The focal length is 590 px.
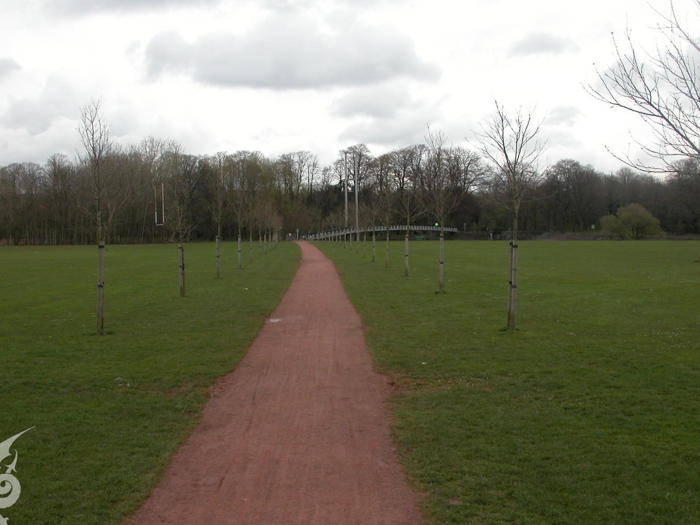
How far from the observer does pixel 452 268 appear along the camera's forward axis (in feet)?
112

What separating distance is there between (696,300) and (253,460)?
59.3 feet

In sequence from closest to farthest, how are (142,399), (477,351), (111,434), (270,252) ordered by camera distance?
(111,434) → (142,399) → (477,351) → (270,252)

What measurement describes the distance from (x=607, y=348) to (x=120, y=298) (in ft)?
51.7

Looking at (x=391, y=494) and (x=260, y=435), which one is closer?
(x=391, y=494)

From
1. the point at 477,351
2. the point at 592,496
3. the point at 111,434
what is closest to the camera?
the point at 592,496

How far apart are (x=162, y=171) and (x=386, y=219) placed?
4535 centimetres

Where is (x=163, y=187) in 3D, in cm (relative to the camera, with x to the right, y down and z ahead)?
(-1658, -667, 5235)

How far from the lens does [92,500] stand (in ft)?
16.7

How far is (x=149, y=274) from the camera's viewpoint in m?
31.1

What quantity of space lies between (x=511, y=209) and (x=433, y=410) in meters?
7.74

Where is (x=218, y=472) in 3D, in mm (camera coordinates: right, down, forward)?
(-1302, 2076, 5871)

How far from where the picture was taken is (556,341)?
492 inches

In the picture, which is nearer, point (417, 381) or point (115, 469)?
point (115, 469)

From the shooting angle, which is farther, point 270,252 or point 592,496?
point 270,252

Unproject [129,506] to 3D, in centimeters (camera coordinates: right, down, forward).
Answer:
(-187, 208, 503)

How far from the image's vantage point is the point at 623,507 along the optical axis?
496cm

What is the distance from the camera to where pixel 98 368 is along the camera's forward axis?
10248 mm

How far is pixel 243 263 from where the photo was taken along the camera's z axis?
38.6 m

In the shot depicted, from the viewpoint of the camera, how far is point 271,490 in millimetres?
5419

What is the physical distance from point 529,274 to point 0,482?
92.0 ft

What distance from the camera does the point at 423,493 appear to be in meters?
5.36

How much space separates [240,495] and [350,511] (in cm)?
103
